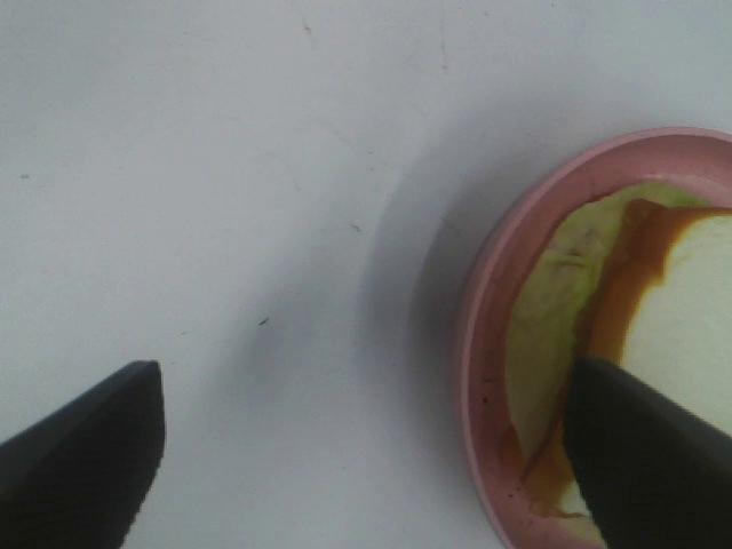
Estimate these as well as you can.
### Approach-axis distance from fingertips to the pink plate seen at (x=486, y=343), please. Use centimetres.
11.2 centimetres

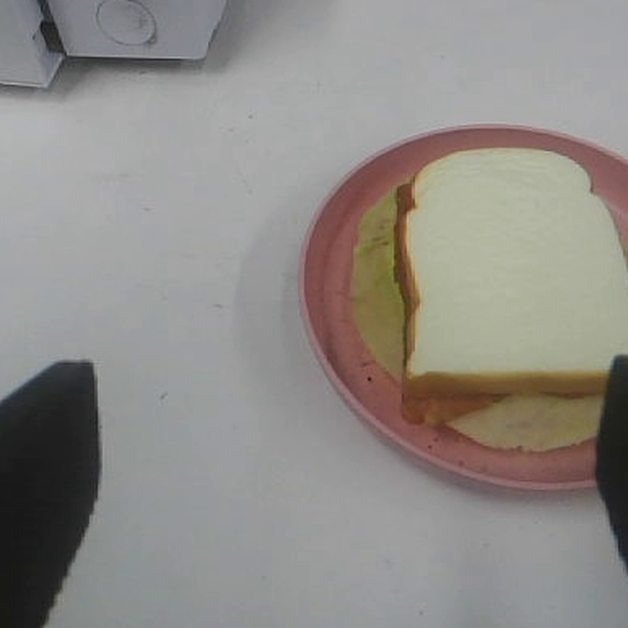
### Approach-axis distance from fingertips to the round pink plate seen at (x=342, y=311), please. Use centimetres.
26.5 centimetres

